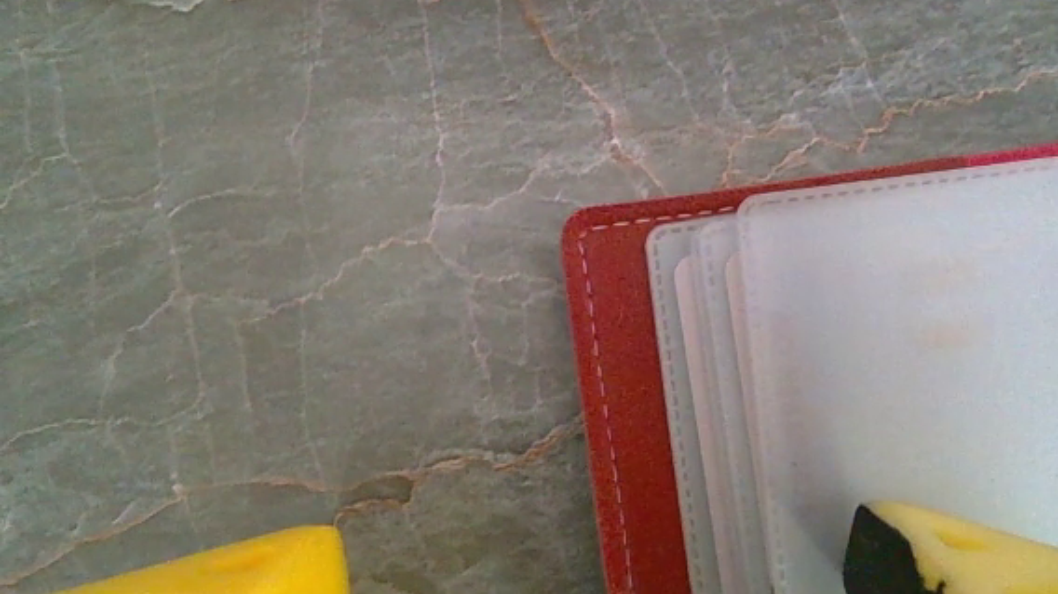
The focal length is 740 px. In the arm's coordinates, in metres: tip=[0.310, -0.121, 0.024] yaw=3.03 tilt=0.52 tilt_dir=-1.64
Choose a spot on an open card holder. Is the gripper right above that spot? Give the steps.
Open card holder: at (611, 438)
Spot straight below the gripper: (599, 520)
Error right in the image ≈ 0.003 m
Error up in the image ≈ 0.011 m
Image right, in the arm's axes = (cos(yaw), sin(yaw)) = (cos(3.03), sin(3.03)) = (-0.994, 0.111)
Image up, in the arm's axes = (-sin(yaw), cos(yaw)) = (-0.111, -0.994)
Move = error right × image right + error up × image up = 0.003 × (-0.994, 0.111) + 0.011 × (-0.111, -0.994) = (-0.004, -0.011) m
Target = tip + move = (0.310, -0.121) + (-0.004, -0.011) = (0.306, -0.132) m
Distance to move = √((-0.004)² + (-0.011)²) = 0.012 m
Lined up (within 0.02 m)? 0.012 < 0.02, so yes
